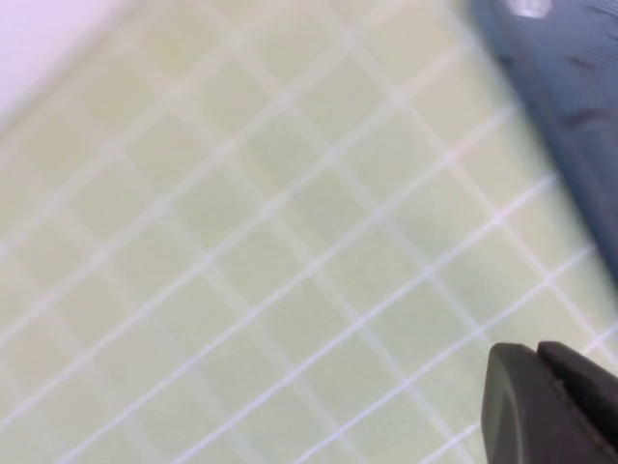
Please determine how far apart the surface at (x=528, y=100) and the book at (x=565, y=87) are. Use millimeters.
22 mm.
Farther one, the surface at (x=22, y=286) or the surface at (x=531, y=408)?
The surface at (x=22, y=286).
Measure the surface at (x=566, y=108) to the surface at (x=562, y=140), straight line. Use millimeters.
19 mm.
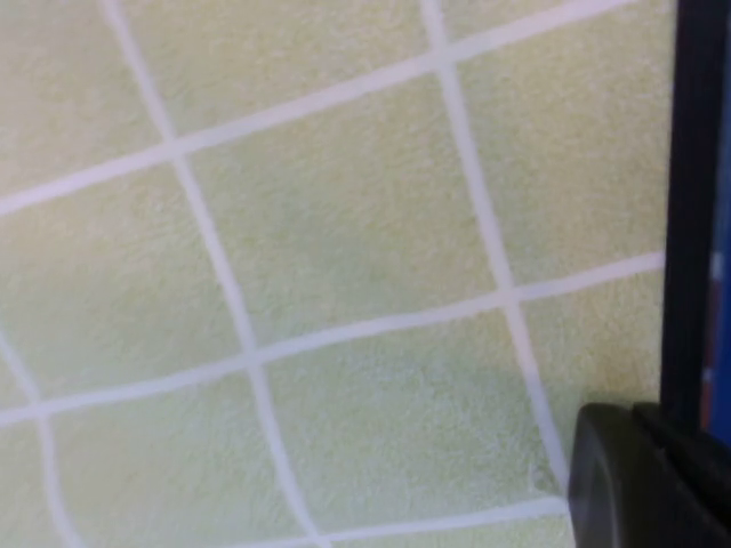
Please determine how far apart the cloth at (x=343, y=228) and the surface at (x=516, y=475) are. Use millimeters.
56 mm.
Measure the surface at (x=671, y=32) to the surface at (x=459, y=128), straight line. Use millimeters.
33 mm.
